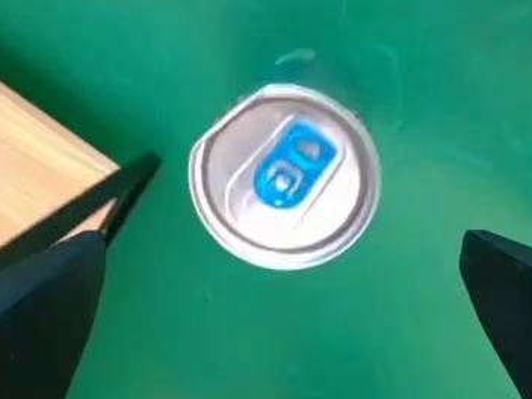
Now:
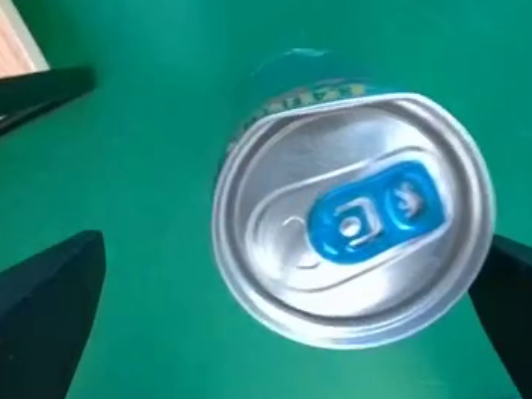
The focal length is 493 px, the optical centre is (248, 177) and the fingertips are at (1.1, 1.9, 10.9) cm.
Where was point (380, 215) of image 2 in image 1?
[295, 165]
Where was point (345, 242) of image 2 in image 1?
[285, 193]
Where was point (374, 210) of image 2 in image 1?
[290, 165]
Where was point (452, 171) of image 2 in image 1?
[327, 116]
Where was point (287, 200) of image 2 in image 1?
[239, 184]
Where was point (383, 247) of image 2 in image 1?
[309, 184]
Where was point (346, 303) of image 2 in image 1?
[322, 229]
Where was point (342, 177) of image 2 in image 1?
[261, 154]
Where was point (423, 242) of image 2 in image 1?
[333, 169]
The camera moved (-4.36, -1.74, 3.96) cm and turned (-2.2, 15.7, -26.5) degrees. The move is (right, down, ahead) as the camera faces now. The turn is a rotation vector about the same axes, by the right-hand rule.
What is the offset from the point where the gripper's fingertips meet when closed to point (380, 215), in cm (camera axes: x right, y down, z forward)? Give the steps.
In image 1: (295, 165)
Lens distortion: small
Corrected for the turn = (295, 165) rotated by (2.2, -15.7, 26.5) degrees = (168, 138)
Parallax in x = 168 - 380 = -212 px
Pixels from centre = 168 - 248 = -80 px
Depth = (focal length * move right - pixels from centre * move ahead) / parallax = (493 * (-4.36) - (-80) * 3.96) / (-212) = (-2149.48 - (-316.8)) / (-212) = -1832.68 / (-212) = 8.6 cm
Right of the camera = (x - centre x) * depth / focal length = (380 - 248) * 8.6 / 493 = 2.3 cm
Down from the camera = (y - centre y) * depth / focal length = (215 - 177) * 8.6 / 493 = 0.7 cm
From the fingertips = (right, down, depth) - fingertips = (2.3, 0.7, 8.6) - (1.1, 1.9, 10.9) = (1.2, -1.2, -2.3) cm
Between the fingers? no
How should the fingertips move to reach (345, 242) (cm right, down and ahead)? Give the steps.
In image 1: (285, 193)
Lens distortion: small
Corrected for the turn = (285, 193) rotated by (2.2, -15.7, 26.5) degrees = (146, 159)
Parallax in x = 146 - 345 = -199 px
Pixels from centre = 146 - 248 = -102 px
Depth = (focal length * move right - pixels from centre * move ahead) / parallax = (493 * (-4.36) - (-102) * 3.96) / (-199) = (-2149.48 - (-403.92)) / (-199) = -1745.56 / (-199) = 8.8 cm
Right of the camera = (x - centre x) * depth / focal length = (345 - 248) * 8.8 / 493 = 1.7 cm
Down from the camera = (y - centre y) * depth / focal length = (242 - 177) * 8.8 / 493 = 1.2 cm
From the fingertips = (right, down, depth) - fingertips = (1.7, 1.2, 8.8) - (1.1, 1.9, 10.9) = (0.6, -0.7, -2.1) cm
Between the fingers? maybe
